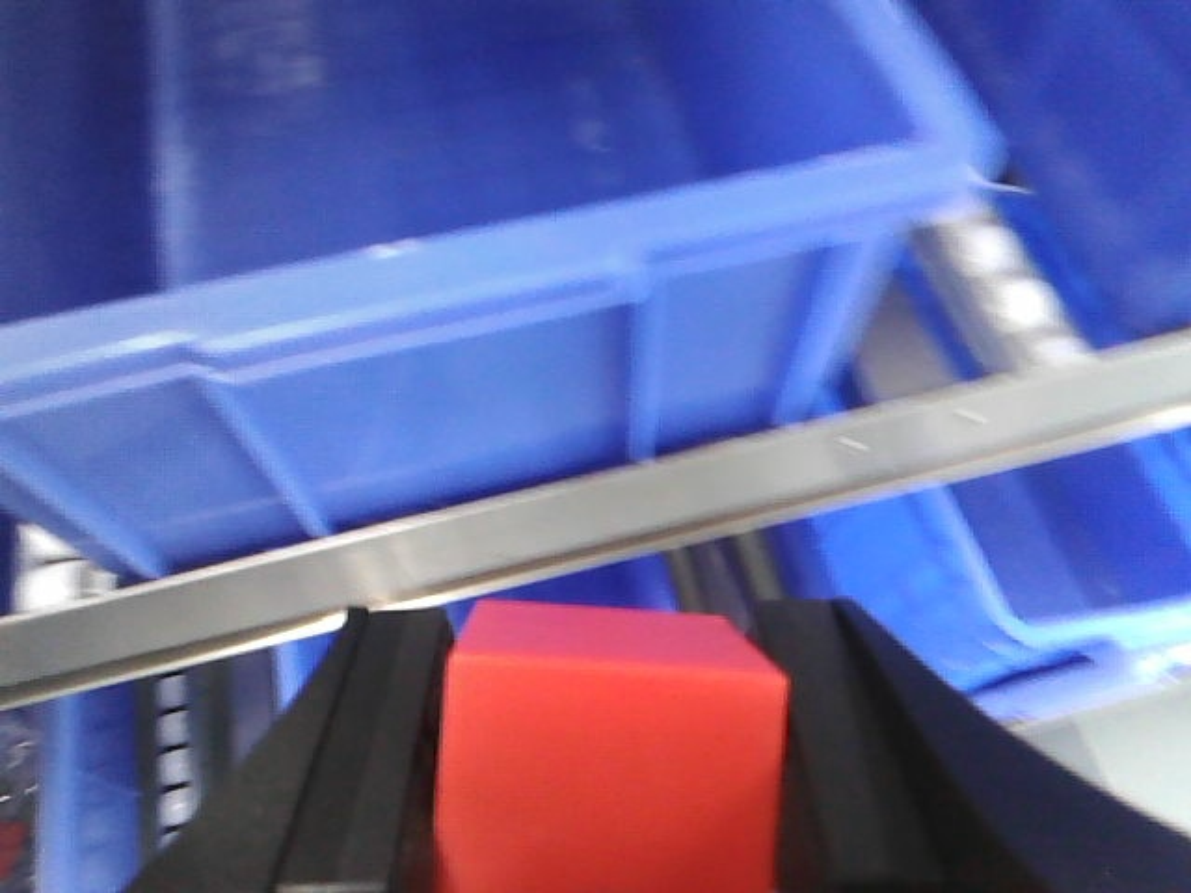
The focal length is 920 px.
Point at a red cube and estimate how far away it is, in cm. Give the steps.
Pixel: (615, 739)
Endpoints: (441, 744), (780, 767)
Size in pixels = sqrt((780 - 441)**2 + (767 - 744)**2) = 340 px
Physical size ~ 3.1 cm
Distance = focal length * physical size / size in pixels = 920 * 3.1 / 340 = 8.4 cm
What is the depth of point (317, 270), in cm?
25.9
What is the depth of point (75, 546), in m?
0.34
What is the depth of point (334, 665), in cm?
9.8
